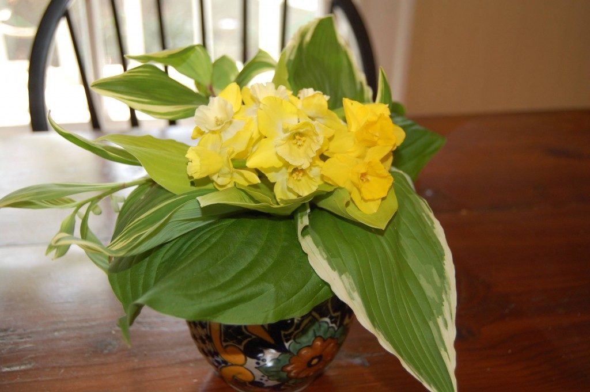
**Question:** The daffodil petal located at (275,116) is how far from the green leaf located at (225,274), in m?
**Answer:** 0.130 m or so.

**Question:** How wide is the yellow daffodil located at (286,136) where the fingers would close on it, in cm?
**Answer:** Close to 5.4 cm.

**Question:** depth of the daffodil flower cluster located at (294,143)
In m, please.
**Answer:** Its depth is about 0.647 m.

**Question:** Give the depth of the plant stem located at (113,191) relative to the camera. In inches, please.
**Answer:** Maybe 28.7 in.

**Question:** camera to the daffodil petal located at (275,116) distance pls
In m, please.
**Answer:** It's 0.656 m away.

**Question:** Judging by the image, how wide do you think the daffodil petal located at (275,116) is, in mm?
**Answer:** I'd estimate 30 mm.

